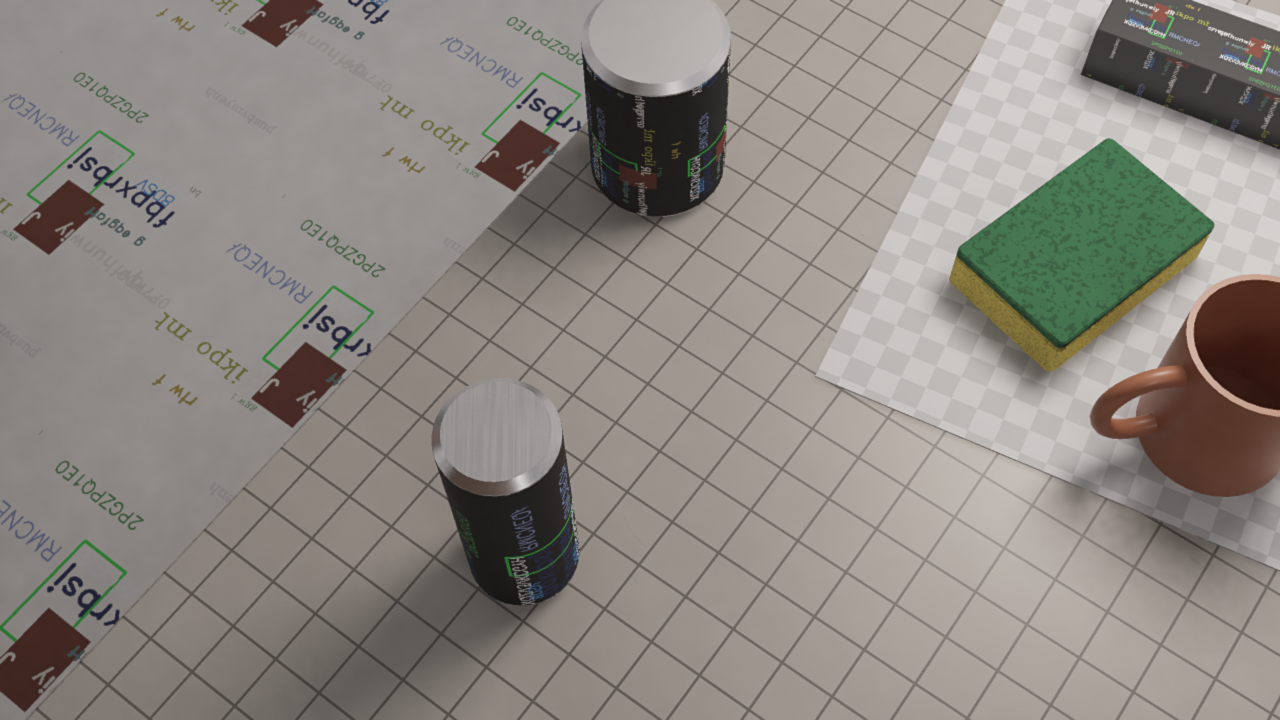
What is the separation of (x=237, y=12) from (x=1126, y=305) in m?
1.488

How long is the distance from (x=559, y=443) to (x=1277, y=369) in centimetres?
36.8

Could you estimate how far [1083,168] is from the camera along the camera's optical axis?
0.780m

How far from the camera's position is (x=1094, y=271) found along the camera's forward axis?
2.455 feet

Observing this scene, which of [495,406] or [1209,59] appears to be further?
[1209,59]

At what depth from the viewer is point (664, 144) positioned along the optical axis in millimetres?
749

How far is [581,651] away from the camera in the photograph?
0.689 m

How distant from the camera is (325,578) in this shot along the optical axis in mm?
710

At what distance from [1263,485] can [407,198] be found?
1252 millimetres

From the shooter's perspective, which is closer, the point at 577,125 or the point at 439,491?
the point at 439,491

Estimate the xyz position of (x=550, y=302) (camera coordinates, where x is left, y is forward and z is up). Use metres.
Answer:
(0.047, 0.784, 0.030)

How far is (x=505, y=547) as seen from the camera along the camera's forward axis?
63.4cm

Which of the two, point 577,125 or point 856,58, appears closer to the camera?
point 856,58

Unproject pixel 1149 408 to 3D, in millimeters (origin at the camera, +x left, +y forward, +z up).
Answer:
(-247, 718, -23)

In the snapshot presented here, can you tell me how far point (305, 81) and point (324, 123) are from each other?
0.075m

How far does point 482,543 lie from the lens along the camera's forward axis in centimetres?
63.6

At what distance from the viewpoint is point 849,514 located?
0.721 meters
